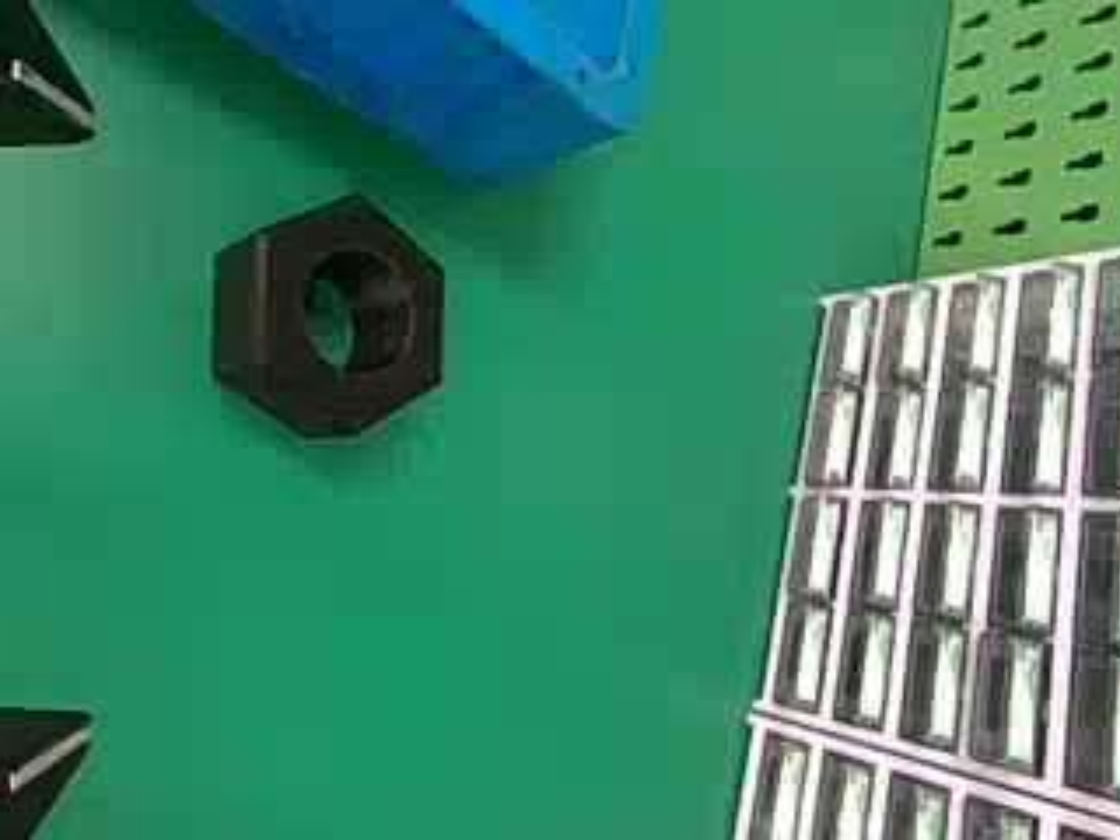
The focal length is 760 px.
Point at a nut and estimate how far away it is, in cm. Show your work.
Pixel: (281, 330)
Edges: (327, 204), (327, 435)
Size in the image = 435 - 204 = 231 px
Real size ≈ 9.0 cm
Depth = focal length × real size / size in the image = 760 × 9.0 / 231 = 29.6 cm
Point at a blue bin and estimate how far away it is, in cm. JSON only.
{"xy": [488, 106], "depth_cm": 32.2}
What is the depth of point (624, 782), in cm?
46.0
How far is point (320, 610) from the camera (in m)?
0.34
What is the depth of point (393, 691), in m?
0.36
